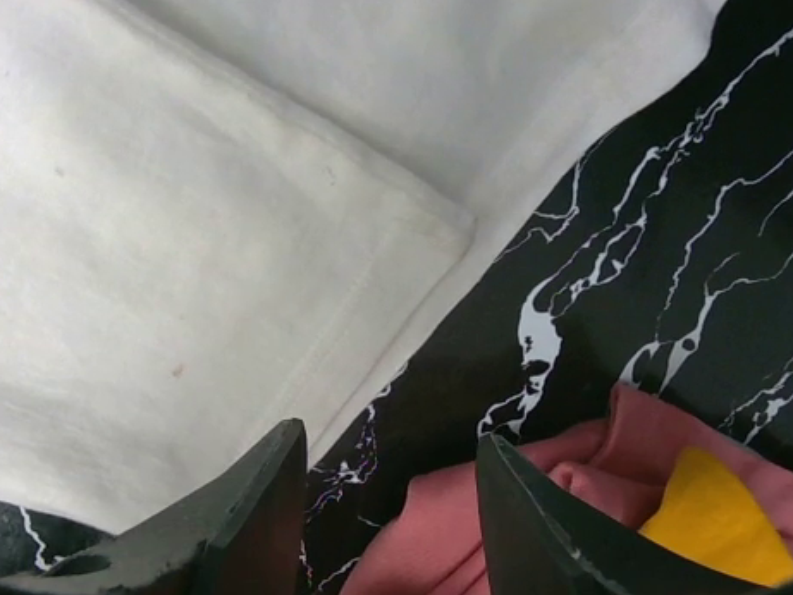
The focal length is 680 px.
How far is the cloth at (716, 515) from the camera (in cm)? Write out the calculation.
Physical span ≈ 4.7 cm
Edges: (664, 488), (790, 555)
Span in pixels = √((790 - 664)² + (555 - 488)²) = 143 px
Distance = focal length × physical span / span in pixels = 680 × 4.7 / 143 = 22.3 cm
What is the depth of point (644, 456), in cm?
24.4
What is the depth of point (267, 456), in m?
0.12
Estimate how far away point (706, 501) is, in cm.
21.0
